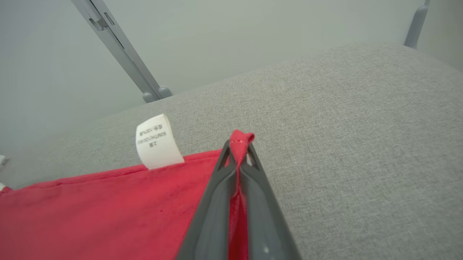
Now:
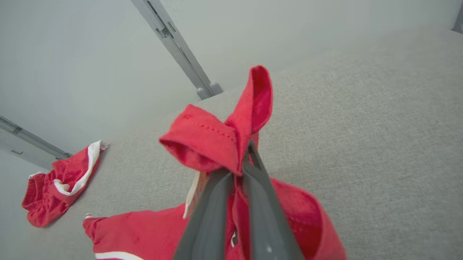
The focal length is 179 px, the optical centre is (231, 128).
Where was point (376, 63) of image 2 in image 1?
[330, 75]
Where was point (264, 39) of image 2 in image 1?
[219, 44]
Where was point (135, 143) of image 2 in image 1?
[33, 160]
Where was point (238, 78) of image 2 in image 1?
[192, 86]
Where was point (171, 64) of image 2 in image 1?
[111, 62]
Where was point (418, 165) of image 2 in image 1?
[383, 219]
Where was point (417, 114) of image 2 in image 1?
[379, 141]
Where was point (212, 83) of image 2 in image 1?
[161, 88]
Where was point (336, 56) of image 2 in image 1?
[288, 65]
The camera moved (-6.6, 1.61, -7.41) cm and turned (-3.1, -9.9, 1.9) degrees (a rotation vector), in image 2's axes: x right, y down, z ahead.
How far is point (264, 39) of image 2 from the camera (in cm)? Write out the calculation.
Same point in image 1: (219, 44)
Lens distortion: small
With the camera's turn undone = (219, 44) rotated by (3.1, 9.9, -1.9) degrees = (247, 32)
Parallax in x = 247 - 264 = -17 px
Pixels from centre = 247 - 231 = 16 px
Depth = (focal length * move right - pixels from centre * move ahead) / parallax = (179 * (-6.6) - 16 * (-7.41)) / (-17) = (-1181.4 - (-118.56)) / (-17) = -1062.84 / (-17) = 62.5 cm
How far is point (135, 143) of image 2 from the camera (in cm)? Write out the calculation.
Same point in image 1: (33, 160)
Lens distortion: too large to triangulate
Depth by eye ~ 45.5 cm
